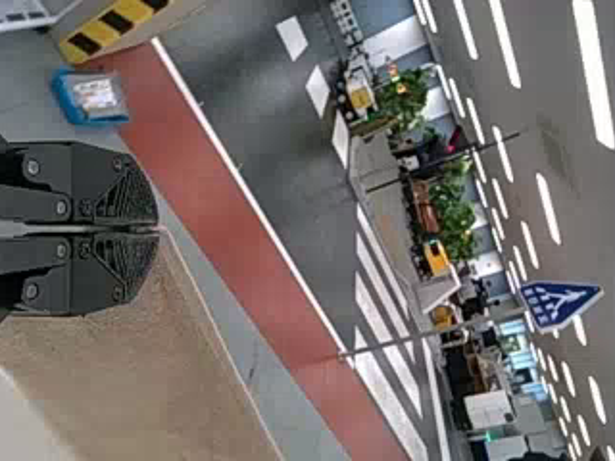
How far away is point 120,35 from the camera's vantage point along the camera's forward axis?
1758 millimetres

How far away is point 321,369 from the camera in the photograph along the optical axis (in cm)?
316.3

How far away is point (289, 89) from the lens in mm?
5246

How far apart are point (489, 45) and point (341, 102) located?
3039 mm

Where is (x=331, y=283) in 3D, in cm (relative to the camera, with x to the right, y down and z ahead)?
(23.1, 51.5, 407.7)

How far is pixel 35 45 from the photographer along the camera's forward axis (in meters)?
1.66

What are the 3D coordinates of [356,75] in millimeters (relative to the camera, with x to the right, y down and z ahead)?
(1022, -3247, 8725)

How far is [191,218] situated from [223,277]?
38.3cm

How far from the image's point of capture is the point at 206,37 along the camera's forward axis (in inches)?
132.84

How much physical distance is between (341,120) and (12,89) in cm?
710.5

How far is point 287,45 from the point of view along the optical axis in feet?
19.90

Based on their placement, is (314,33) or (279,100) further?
(314,33)

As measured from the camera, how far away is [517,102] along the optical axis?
6113mm

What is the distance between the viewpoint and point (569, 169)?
16.539 ft

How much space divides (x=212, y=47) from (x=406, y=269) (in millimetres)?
6186

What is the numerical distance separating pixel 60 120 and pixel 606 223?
16.801ft

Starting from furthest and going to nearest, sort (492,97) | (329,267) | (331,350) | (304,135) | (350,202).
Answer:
1. (492,97)
2. (350,202)
3. (304,135)
4. (329,267)
5. (331,350)

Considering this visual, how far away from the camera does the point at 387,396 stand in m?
4.44

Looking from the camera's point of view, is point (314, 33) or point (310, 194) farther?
point (314, 33)

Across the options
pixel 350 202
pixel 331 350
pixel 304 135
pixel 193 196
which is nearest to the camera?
pixel 193 196

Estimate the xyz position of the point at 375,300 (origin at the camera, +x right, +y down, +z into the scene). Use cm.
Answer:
(88.6, 91.5, 546.1)

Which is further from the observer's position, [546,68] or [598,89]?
[546,68]

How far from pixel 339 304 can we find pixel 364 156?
5085 millimetres
